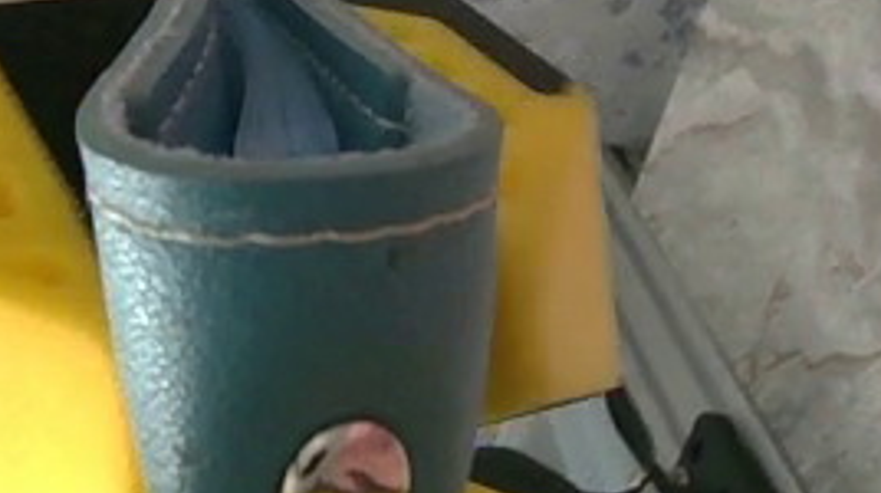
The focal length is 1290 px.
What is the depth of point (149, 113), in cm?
7.2
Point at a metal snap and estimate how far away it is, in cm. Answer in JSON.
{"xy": [346, 488], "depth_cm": 5.7}
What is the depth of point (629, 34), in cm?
68.2
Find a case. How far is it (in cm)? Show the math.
Position in the image: (304, 353)
Endpoints: (119, 371), (484, 385)
Apparent size = √((484 - 119)² + (385 - 371)²) = 365 px
Real size ≈ 1.7 cm
Distance from the camera = focal length × real size / apparent size = 1290 × 1.7 / 365 = 6.0 cm
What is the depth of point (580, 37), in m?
0.681
